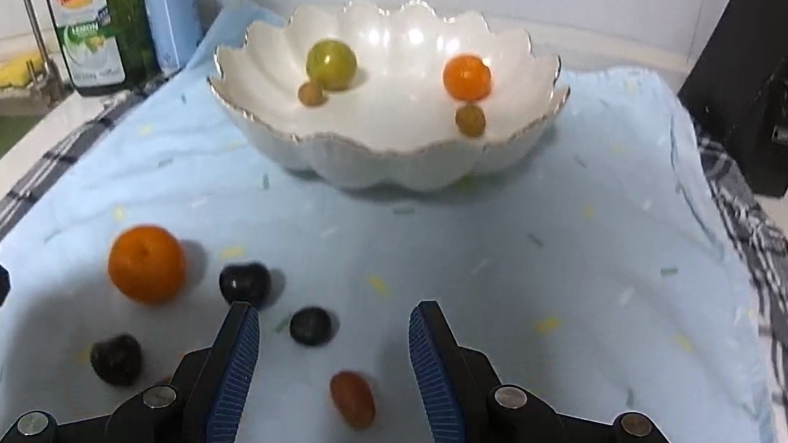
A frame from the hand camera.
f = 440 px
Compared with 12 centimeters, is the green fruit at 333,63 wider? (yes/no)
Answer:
No
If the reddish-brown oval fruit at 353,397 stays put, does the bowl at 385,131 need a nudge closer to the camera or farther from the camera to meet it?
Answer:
Closer
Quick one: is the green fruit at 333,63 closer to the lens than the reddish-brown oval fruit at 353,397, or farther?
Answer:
Farther
